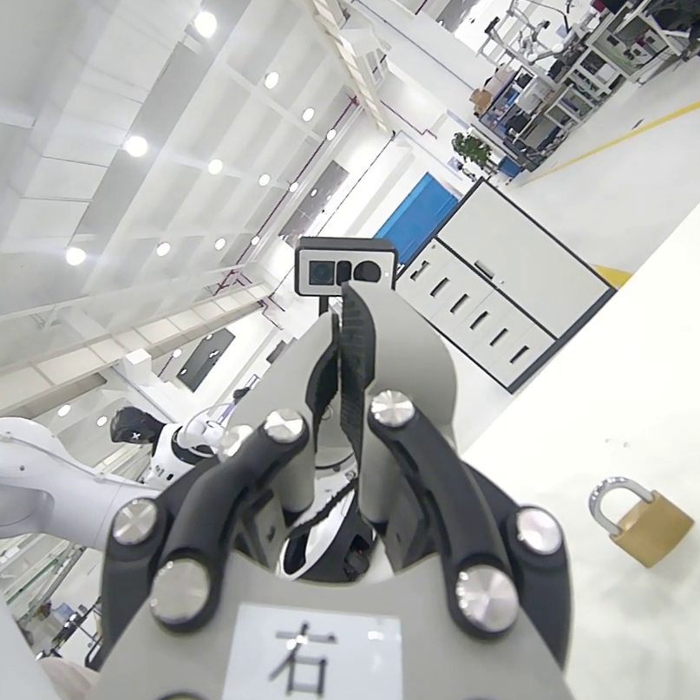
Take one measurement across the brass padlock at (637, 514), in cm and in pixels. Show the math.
Actual size: about 4.1 cm
Edge pixels: (616, 543), (655, 492)
Apparent size = sqrt((655 - 616)^2 + (543 - 492)^2) = 64 px
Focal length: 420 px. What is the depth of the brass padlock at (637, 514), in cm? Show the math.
Distance = focal length * actual size / apparent size = 420 * 4.1 / 64 = 26.9 cm
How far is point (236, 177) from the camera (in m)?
6.38
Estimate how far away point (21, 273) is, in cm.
451.9
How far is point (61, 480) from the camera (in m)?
0.54
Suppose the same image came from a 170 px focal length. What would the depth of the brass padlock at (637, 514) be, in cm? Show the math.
Distance = focal length * actual size / apparent size = 170 * 4.1 / 64 = 10.9 cm
